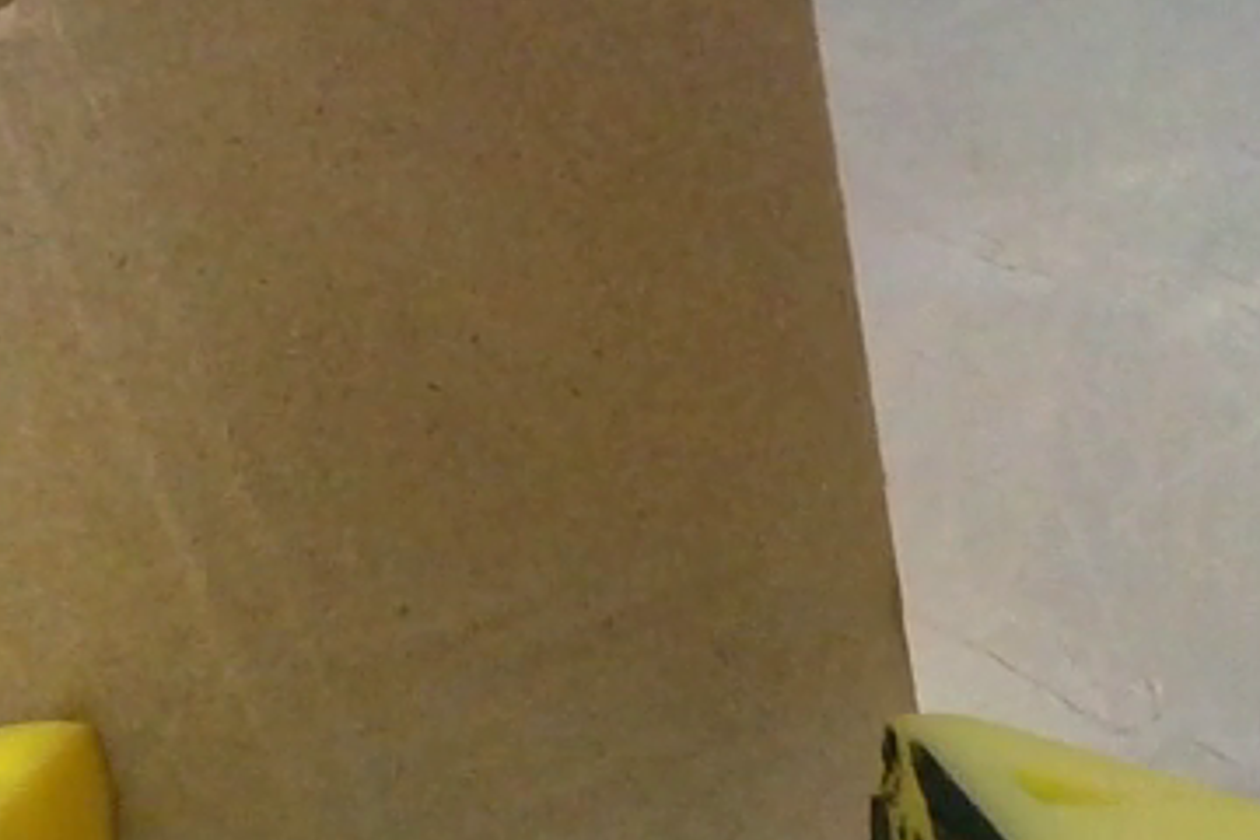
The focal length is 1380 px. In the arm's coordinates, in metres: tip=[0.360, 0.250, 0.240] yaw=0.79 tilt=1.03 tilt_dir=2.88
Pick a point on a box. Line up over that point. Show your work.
Box: at (292, 355)
Going straight down, the gripper lands at: (527, 790)
Error right in the picture ~ 0.003 m
Error up in the picture ~ 0.024 m
Picture right, in the arm's axes = (cos(yaw), sin(yaw)) = (cos(0.79), sin(0.79)) = (0.704, 0.710)
Picture up, in the arm's axes = (-sin(yaw), cos(yaw)) = (-0.710, 0.704)
Move = error right * picture right + error up * picture up = 0.003 * (0.704, 0.710) + 0.024 * (-0.710, 0.704) = (-0.015, 0.019) m
Target = tip + move = (0.360, 0.250) + (-0.015, 0.019) = (0.345, 0.269) m
Distance to move = sqrt((-0.015)**2 + 0.019**2) = 0.024 m
Lined up already (within 0.02 m)? 0.024 >= 0.02, so no
